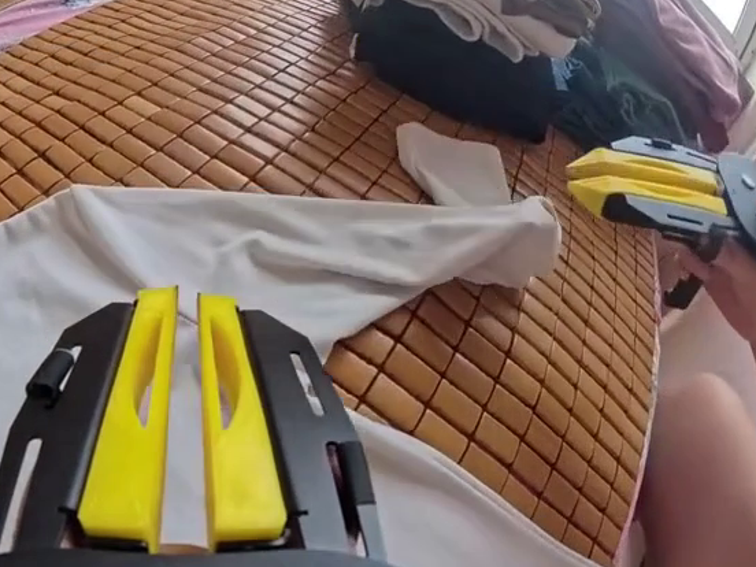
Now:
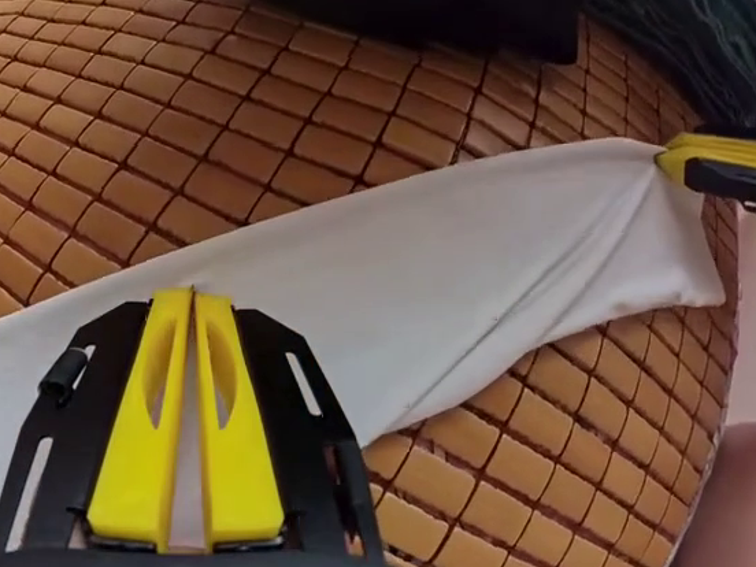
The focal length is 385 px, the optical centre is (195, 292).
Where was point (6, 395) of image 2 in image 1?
[242, 219]
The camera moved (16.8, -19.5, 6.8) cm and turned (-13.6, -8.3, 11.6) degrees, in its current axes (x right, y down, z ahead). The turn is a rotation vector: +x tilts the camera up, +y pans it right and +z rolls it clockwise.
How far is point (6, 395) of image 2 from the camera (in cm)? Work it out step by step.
In image 1: (242, 219)
Lens distortion: too large to triangulate
Estimated depth ~ 20.2 cm
